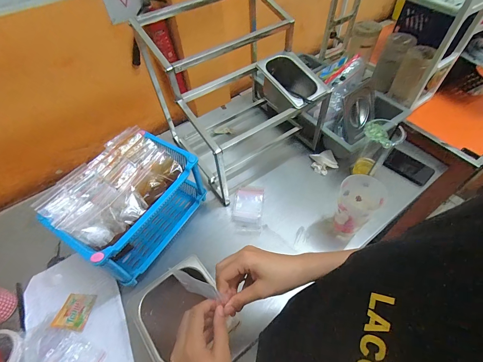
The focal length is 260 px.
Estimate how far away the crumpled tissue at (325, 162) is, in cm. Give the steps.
Endpoints: (311, 167), (336, 160)
Real size ≈ 8.2 cm
Apparent size = √((336 − 311)² + (167 − 160)²) = 26 px
Distance = focal length × real size / apparent size = 260 × 8.2 / 26 = 82.0 cm
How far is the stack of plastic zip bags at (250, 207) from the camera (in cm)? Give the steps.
Endpoints: (248, 186), (248, 223)
Real size ≈ 11.2 cm
Apparent size = 223 − 186 = 37 px
Distance = focal length × real size / apparent size = 260 × 11.2 / 37 = 78.7 cm
